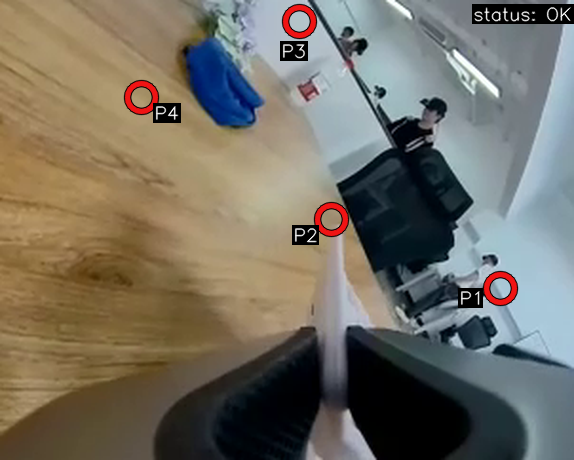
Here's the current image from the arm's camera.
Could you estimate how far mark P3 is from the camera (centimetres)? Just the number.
68.7
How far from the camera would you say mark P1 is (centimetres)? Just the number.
355.4
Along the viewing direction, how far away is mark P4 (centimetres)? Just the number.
25.1
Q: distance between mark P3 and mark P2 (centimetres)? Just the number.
58.0
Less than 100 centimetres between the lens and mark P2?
Yep.
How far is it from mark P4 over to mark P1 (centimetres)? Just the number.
476.2
